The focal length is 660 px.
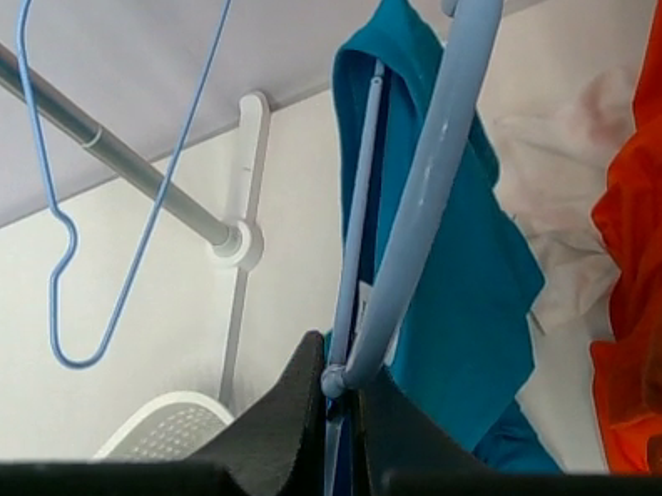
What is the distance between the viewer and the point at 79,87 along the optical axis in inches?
27.87

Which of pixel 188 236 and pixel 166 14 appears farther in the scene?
pixel 188 236

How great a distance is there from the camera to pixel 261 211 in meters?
0.730

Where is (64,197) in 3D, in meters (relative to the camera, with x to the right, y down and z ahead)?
(-0.349, -0.065, 0.864)

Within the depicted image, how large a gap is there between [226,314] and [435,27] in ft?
1.257

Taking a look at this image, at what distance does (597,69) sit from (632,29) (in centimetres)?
5.2

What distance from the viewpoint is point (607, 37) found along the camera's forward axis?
0.636 metres

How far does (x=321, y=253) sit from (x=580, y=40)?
335 mm

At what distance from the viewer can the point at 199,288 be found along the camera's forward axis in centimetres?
72.4

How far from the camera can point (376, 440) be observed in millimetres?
86

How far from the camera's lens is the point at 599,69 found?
627 mm

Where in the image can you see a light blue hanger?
(433, 181)

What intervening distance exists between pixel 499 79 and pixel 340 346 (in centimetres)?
59.7

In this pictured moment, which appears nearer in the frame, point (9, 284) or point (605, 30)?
point (605, 30)

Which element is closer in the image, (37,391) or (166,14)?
(166,14)

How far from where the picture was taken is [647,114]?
546 mm

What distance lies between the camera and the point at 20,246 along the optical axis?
865mm

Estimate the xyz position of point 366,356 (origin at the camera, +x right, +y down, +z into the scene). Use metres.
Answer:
(0.006, 0.018, 0.109)
